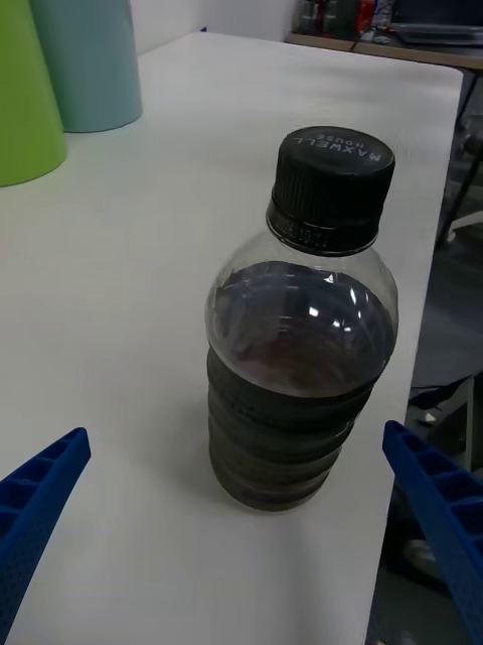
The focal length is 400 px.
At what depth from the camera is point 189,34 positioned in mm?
916

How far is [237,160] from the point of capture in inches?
19.42

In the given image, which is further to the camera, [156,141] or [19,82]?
[156,141]

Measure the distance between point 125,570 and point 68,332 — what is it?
0.172 meters

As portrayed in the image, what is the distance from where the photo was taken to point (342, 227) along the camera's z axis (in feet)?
0.334

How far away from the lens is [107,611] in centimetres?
18.5

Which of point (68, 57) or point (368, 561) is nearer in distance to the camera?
point (368, 561)

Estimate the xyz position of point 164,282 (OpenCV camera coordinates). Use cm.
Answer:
(-6.4, -3.6, 33.8)

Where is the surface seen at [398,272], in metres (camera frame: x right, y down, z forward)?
(0.144, -0.047, 0.356)

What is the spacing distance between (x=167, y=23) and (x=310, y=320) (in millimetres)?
981

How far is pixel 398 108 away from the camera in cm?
63.1

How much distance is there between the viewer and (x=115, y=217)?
40.6cm

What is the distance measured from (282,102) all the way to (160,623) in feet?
2.246

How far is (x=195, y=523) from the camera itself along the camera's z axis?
21.1cm

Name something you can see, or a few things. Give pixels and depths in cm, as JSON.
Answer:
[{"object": "bottle", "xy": [300, 373], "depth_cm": 12.3}]

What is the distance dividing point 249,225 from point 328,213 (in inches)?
12.05

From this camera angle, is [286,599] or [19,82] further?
[19,82]

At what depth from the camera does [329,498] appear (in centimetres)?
22.3
